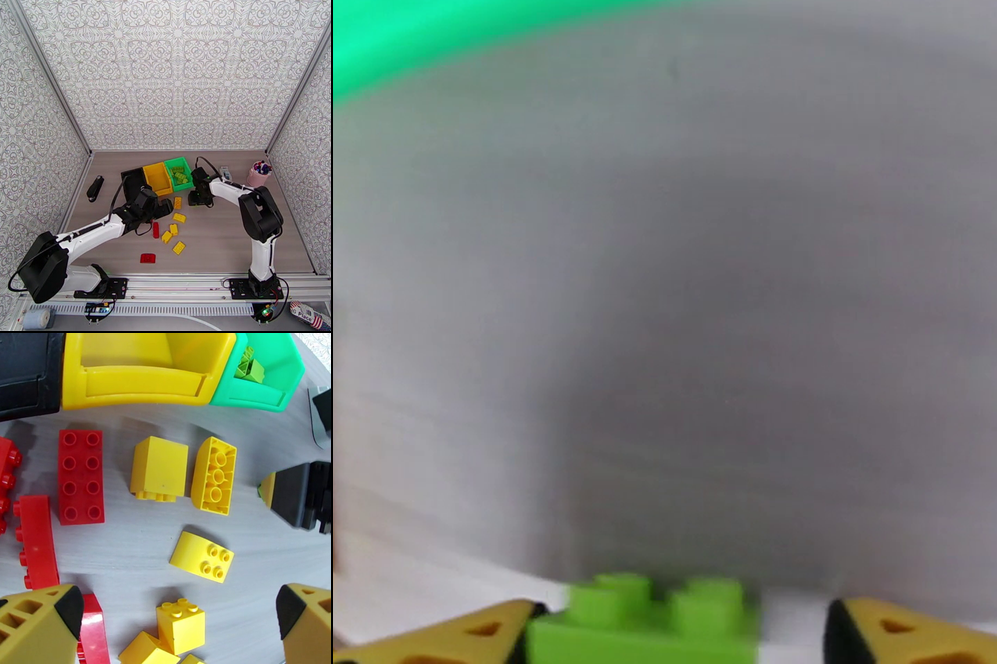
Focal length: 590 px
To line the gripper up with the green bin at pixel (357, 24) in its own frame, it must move 9.3 centimeters up.
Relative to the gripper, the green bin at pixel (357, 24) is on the left.
